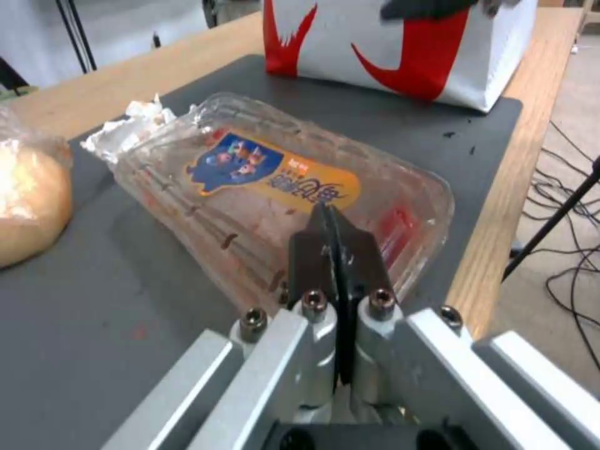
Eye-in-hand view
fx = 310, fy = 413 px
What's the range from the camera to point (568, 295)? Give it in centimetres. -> About 107.6 centimetres
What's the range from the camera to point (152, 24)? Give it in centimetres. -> About 263.0 centimetres
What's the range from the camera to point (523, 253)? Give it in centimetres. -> About 97.9 centimetres
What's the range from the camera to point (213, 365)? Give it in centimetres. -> About 7.4 centimetres
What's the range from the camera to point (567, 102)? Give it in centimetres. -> About 196.5 centimetres
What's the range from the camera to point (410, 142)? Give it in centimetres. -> About 27.3 centimetres
